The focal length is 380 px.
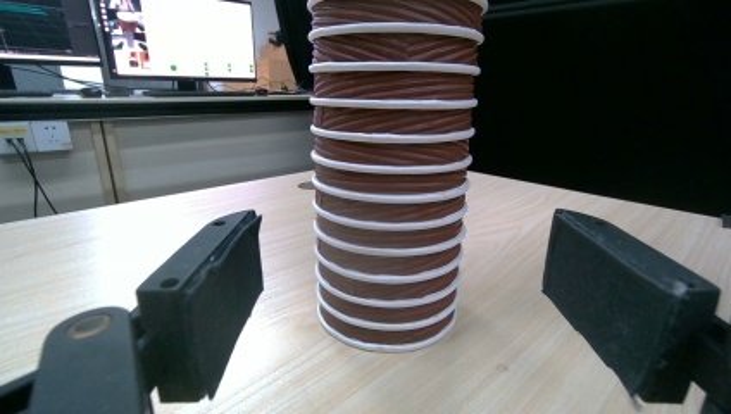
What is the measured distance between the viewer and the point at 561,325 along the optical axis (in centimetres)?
22.3

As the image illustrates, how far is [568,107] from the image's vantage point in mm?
651

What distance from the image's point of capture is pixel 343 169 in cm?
17.7

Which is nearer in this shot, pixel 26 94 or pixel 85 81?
pixel 26 94

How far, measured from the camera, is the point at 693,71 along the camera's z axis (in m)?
0.534

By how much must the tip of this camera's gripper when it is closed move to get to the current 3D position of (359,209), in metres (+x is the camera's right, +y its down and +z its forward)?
(-0.013, -0.006, 0.067)

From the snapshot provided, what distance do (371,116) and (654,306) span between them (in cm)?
12.6

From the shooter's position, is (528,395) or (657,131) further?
(657,131)

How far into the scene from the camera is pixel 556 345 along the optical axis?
206mm

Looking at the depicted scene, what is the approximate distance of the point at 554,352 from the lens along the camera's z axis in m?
0.201

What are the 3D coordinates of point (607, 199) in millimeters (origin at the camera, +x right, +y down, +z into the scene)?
(312, -11, 479)

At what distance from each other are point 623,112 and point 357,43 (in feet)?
2.012

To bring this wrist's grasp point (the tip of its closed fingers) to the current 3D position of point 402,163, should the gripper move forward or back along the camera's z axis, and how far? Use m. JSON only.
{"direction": "forward", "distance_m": 0.057}

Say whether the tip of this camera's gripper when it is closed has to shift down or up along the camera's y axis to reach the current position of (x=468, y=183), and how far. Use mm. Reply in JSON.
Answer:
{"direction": "up", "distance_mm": 20}

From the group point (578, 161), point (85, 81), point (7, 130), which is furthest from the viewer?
point (85, 81)

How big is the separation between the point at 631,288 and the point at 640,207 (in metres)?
0.462

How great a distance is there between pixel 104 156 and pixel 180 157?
23.7 centimetres

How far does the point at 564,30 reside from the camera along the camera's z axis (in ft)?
2.070

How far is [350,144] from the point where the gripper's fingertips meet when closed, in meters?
0.073

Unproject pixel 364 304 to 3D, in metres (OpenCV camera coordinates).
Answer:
(-0.001, 0.050, 0.194)

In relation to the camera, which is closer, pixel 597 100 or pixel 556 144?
pixel 597 100

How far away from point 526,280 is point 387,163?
0.169 m

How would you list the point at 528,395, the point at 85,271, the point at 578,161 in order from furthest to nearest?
1. the point at 578,161
2. the point at 85,271
3. the point at 528,395

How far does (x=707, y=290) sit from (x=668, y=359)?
1.4 centimetres

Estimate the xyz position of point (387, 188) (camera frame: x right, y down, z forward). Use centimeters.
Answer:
(1.0, -0.9, 17.4)

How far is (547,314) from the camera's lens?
0.233 metres

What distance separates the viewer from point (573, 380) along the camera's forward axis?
0.182 m
